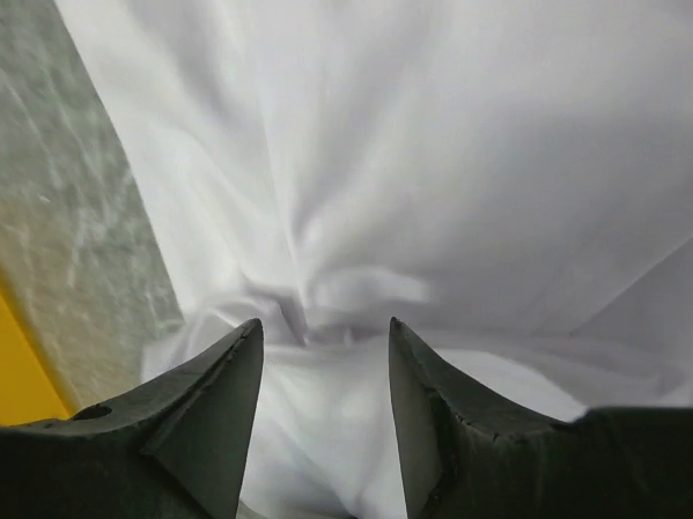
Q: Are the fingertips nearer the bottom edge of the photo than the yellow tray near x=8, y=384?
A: no
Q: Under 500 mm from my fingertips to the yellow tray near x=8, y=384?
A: yes
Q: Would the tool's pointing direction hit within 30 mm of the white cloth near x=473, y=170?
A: no
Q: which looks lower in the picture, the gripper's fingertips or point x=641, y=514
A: point x=641, y=514
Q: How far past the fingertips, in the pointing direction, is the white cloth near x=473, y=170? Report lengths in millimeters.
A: 31 mm
